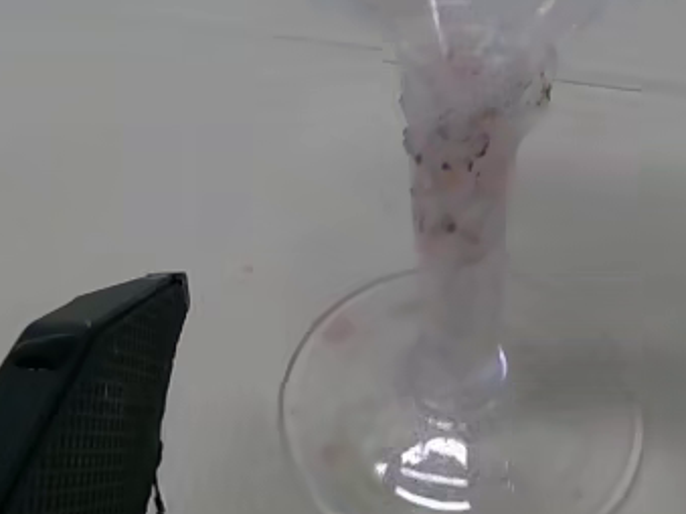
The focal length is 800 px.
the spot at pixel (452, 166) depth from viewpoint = 0.117 metres.
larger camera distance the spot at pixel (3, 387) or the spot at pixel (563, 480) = The spot at pixel (563, 480).
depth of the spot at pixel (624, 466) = 0.157 metres.
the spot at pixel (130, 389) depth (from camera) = 0.084 metres.
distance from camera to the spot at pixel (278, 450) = 0.167 metres.
